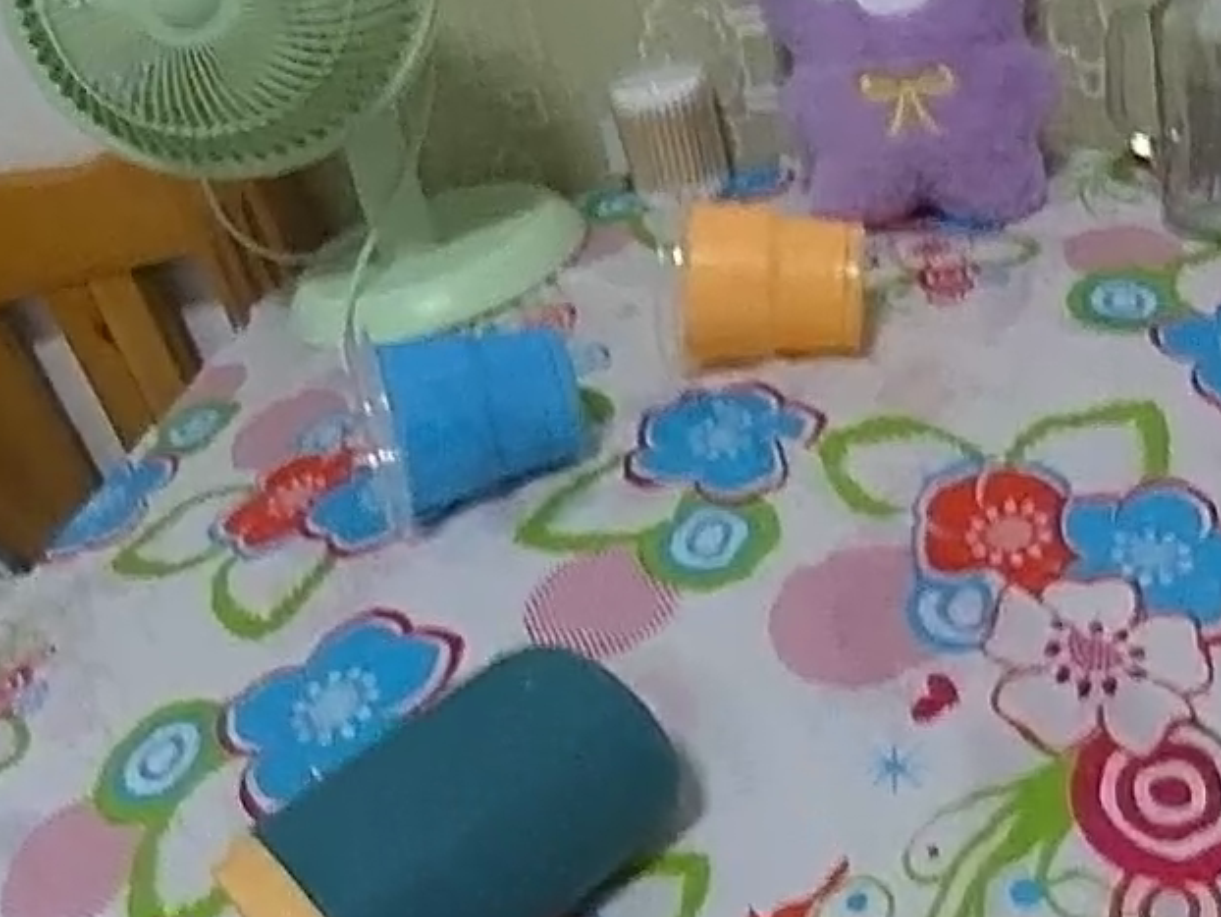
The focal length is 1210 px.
[request] If the blue cup at (479, 417) rolls and bumps the orange cup at (774, 283), does the orange cup at (774, 283) get pushed left or right as the camera sees it?
A: left
B: right
[reply] B: right
[request] When the blue cup at (479, 417) and the orange cup at (774, 283) are slid together sideways, which edge of the blue cup at (479, 417) makes contact, left or right?
A: left
B: right
[reply] B: right
